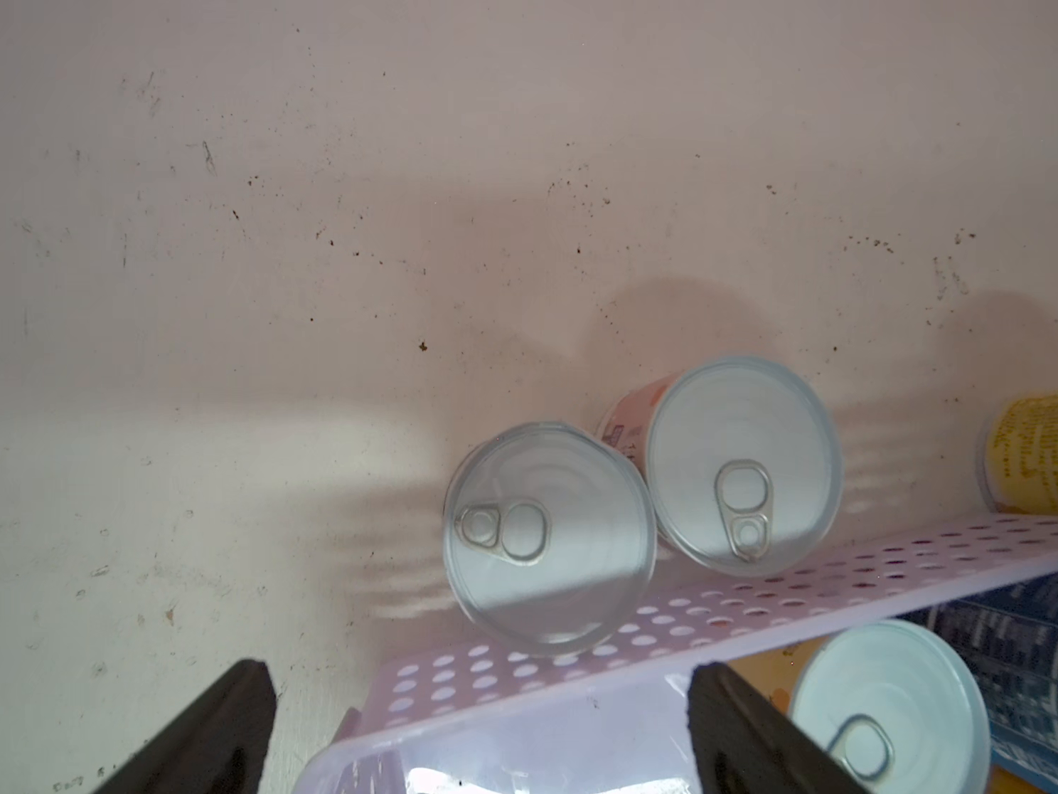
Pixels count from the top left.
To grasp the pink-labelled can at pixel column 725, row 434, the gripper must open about 7.4 centimetres.
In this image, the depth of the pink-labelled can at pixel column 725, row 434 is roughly 17.4 centimetres.
